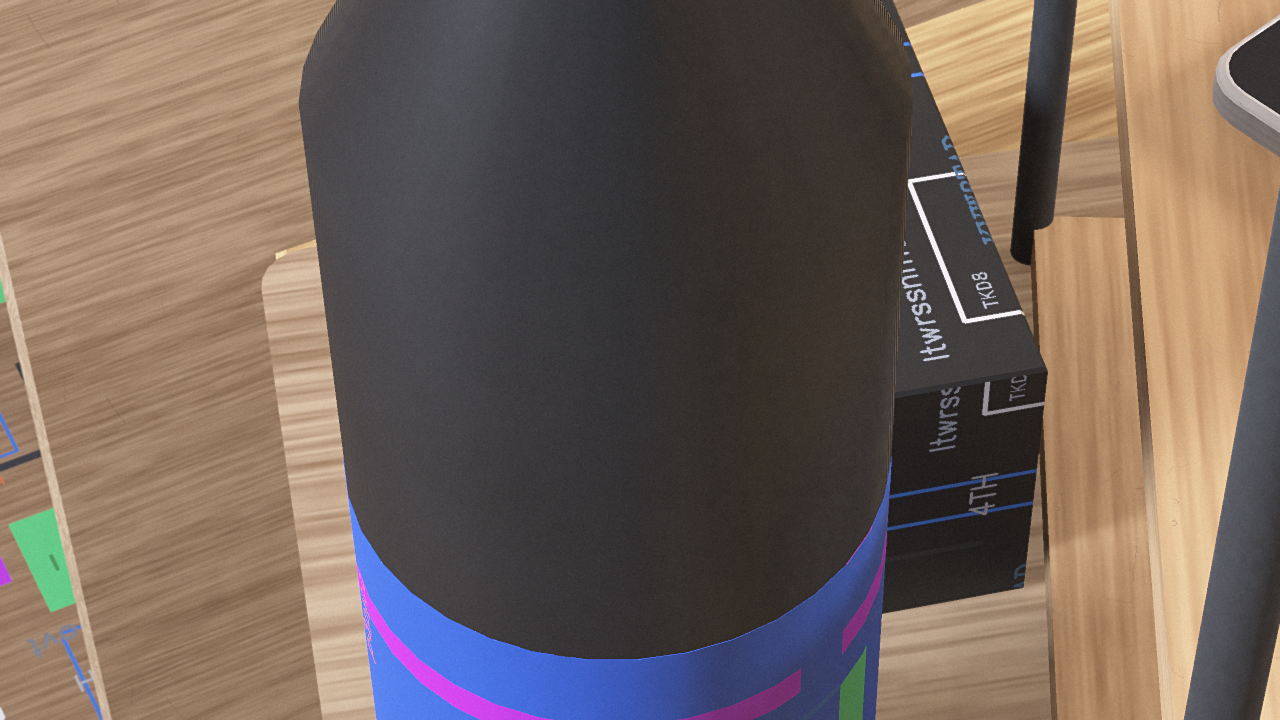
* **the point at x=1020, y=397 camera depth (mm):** 645
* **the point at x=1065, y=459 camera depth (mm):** 702
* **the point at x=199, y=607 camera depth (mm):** 1314
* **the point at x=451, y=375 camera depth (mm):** 448
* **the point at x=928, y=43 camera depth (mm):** 815
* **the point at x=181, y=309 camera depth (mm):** 1194
